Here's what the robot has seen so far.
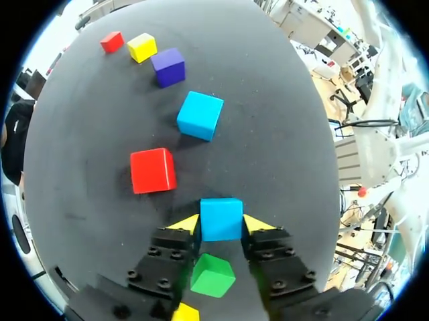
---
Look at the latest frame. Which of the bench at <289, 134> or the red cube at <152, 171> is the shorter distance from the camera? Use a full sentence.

Of the bench at <289, 134> and the red cube at <152, 171>, the one in front from the camera's view is the red cube.

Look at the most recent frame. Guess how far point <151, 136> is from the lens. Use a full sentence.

Point <151, 136> has a depth from the camera of 12 cm.

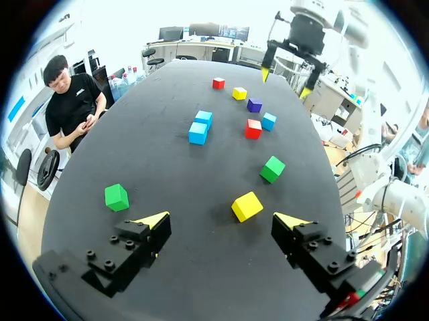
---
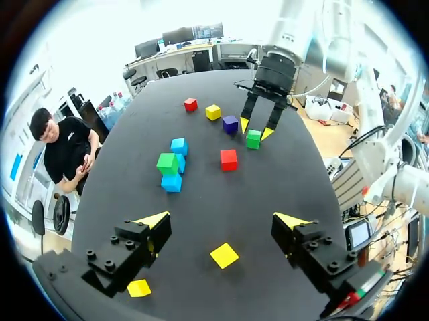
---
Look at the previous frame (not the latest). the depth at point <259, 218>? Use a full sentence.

The picture puts point <259, 218> at a depth of 20 cm.

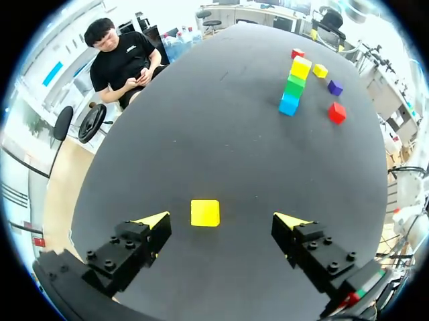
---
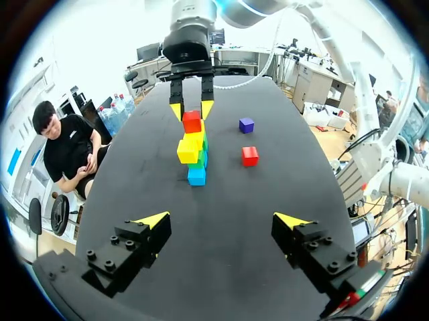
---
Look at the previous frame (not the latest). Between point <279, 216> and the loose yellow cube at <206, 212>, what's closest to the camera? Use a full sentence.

Comparing point <279, 216> and the loose yellow cube at <206, 212>, the smaller distance from the camera belongs to point <279, 216>.

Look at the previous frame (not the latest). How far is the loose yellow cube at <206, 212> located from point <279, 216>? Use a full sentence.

Measured point to point, the loose yellow cube at <206, 212> and point <279, 216> are 9 cm apart.

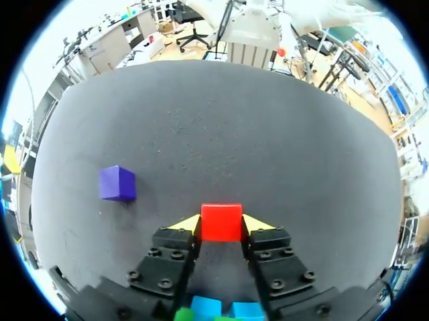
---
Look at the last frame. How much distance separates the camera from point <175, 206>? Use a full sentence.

Relative to the camera, point <175, 206> sits at a depth of 13 cm.

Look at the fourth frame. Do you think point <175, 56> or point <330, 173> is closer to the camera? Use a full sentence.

Measured from the camera, the closer of point <175, 56> and point <330, 173> is point <330, 173>.

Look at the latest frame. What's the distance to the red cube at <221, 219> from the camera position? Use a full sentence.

The red cube at <221, 219> appears at a camera distance of 10 cm.

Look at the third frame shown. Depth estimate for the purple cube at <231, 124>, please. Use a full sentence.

The purple cube at <231, 124> sits 33 cm from the camera.

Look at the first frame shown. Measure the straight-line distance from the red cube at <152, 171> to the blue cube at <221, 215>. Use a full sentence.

Measured in 3D, the distance from the red cube at <152, 171> to the blue cube at <221, 215> is 6 cm.

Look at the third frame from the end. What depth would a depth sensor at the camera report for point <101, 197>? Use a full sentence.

In camera coordinates, point <101, 197> has a depth of 20 cm.

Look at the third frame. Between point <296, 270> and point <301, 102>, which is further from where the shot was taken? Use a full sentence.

Given point <301, 102> and point <296, 270>, the farther one from the lens is point <301, 102>.

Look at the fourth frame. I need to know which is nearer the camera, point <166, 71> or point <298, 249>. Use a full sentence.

Between point <166, 71> and point <298, 249>, the one closer to the camera is point <298, 249>.

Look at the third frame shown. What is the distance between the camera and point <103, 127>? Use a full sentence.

The range from the camera to point <103, 127> is 141 cm.

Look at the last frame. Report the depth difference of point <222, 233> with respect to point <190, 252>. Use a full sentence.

Depth-wise, point <222, 233> exceeds point <190, 252> by 3 cm.

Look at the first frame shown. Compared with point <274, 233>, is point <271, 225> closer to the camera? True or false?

false

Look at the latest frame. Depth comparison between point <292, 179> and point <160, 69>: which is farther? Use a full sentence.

Comparing point <292, 179> with point <160, 69>, the object at greater depth is point <160, 69>.

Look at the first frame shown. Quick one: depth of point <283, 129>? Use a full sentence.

The depth of point <283, 129> is 15 cm.

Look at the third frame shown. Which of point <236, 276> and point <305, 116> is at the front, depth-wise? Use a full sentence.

In the depth comparison of point <236, 276> and point <305, 116>, the closer one is point <236, 276>.

